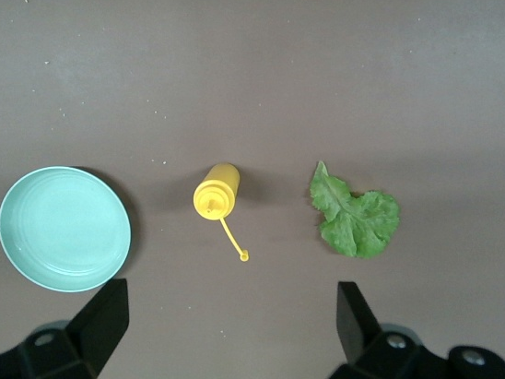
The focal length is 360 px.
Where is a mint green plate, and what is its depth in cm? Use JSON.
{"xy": [64, 221], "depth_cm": 55.1}
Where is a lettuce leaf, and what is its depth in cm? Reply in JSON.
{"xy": [358, 226], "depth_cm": 55.2}
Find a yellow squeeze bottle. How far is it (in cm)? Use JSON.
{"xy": [215, 195], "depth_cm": 39.9}
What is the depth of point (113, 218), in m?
0.548
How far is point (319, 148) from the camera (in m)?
0.540
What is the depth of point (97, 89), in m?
0.523
